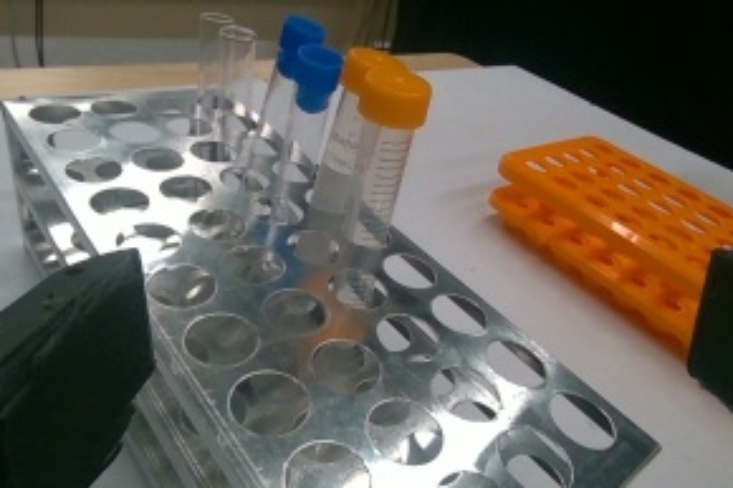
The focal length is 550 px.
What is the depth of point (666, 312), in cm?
29.7
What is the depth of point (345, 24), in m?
1.907
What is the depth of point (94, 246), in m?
0.162
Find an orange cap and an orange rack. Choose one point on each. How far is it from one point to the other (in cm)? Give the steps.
Orange cap: pixel (395, 92), depth ≈ 15.7 cm
Orange rack: pixel (628, 226), depth ≈ 31.0 cm
Difference in the image plane ≈ 14.6 cm
Depth difference = 31.0 − 15.7 = 15.3 cm
Distance = √(difference in the image plane² + depth difference²) = √(14.6² + 15.3²) = 21.1 cm
